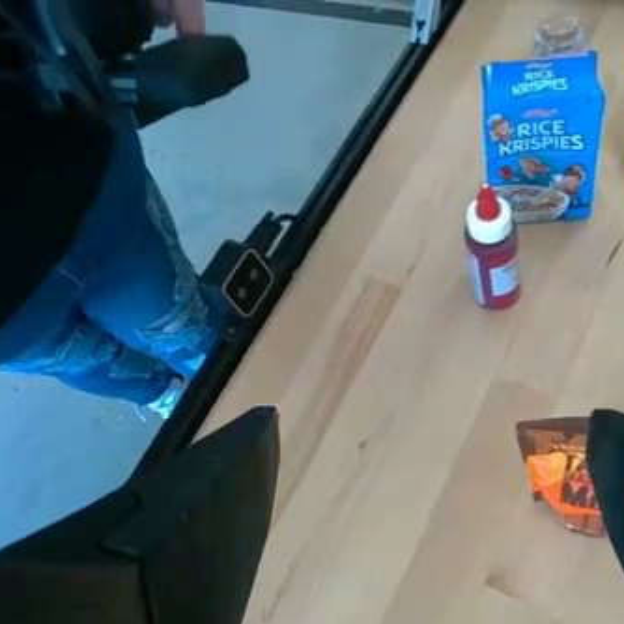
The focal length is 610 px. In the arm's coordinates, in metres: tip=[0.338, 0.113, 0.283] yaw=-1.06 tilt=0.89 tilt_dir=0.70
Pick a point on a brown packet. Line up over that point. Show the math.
Brown packet: at (553, 438)
Going straight down, the gripper lands at: (514, 600)
Gap right in the image ~ 0.030 m
Gap up in the image ~ 0.062 m
Image right, in the arm's axes = (cos(yaw), sin(yaw)) = (cos(-1.06), sin(-1.06)) = (0.489, -0.872)
Image up, in the arm's axes = (-sin(yaw), cos(yaw)) = (0.872, 0.489)
Move = gap right * image right + gap up * image up = 0.030 * (0.489, -0.872) + 0.062 * (0.872, 0.489) = (0.069, 0.004) m
Target = tip + move = (0.338, 0.113) + (0.069, 0.004) = (0.407, 0.117) m
Length of the move = sqrt(0.069**2 + 0.004**2) = 0.069 m
Already lined up (within 0.02 m)? 0.069 >= 0.02, so no
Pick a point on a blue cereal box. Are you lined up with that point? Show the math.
Blue cereal box: at (544, 96)
Going straight down, the gripper lands at: (514, 600)
Gap right in the image ~ 0.053 m
Gap up in the image ~ 0.274 m
Image right, in the arm's axes = (cos(yaw), sin(yaw)) = (cos(-1.06), sin(-1.06)) = (0.489, -0.872)
Image up, in the arm's axes = (-sin(yaw), cos(yaw)) = (0.872, 0.489)
Move = gap right * image right + gap up * image up = 0.053 * (0.489, -0.872) + 0.274 * (0.872, 0.489) = (0.265, 0.088) m
Target = tip + move = (0.338, 0.113) + (0.265, 0.088) = (0.603, 0.201) m
Length of the move = sqrt(0.265**2 + 0.088**2) = 0.279 m
Lined up (within 0.02 m)? 0.279 >= 0.02, so no
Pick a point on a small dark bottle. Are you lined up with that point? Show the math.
Small dark bottle: at (490, 234)
Going straight down, the gripper lands at: (514, 600)
Gap right in the image ~ 0.010 m, ignoring height (the point only appears left of the landing spot because of the viewpoint)
Gap up in the image ~ 0.201 m
Image right, in the arm's axes = (cos(yaw), sin(yaw)) = (cos(-1.06), sin(-1.06)) = (0.489, -0.872)
Image up, in the arm's axes = (-sin(yaw), cos(yaw)) = (0.872, 0.489)
Move = gap right * image right + gap up * image up = 0.010 * (0.489, -0.872) + 0.201 * (0.872, 0.489) = (0.180, 0.090) m
Target = tip + move = (0.338, 0.113) + (0.180, 0.090) = (0.518, 0.203) m
Length of the move = sqrt(0.180**2 + 0.090**2) = 0.201 m
Lined up (within 0.02 m)? 0.201 >= 0.02, so no
